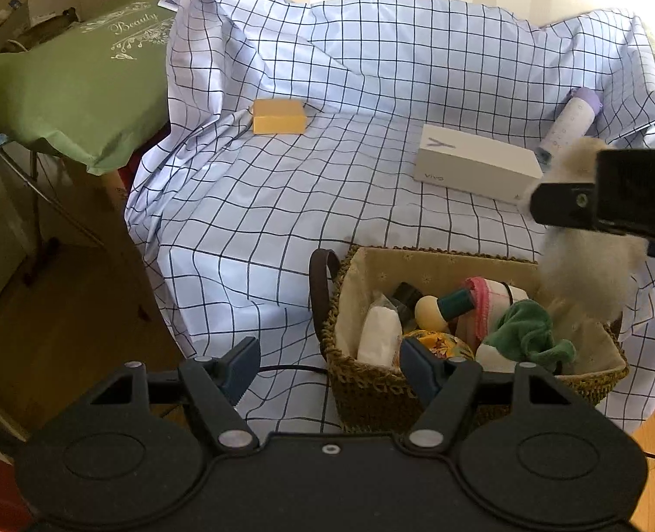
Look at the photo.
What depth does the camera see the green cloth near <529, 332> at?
It's about 19.4cm away.
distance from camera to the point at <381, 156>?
Estimated at 44.6cm.
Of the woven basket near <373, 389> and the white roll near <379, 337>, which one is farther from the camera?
Farther: the white roll
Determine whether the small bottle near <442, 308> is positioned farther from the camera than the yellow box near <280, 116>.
No
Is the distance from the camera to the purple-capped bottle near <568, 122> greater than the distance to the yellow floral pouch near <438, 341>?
Yes
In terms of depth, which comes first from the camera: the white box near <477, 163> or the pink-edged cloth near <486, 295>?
The pink-edged cloth, by the look of it.
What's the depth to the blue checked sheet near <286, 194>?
Approximately 37.5cm.
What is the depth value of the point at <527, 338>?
Maybe 19.3cm.
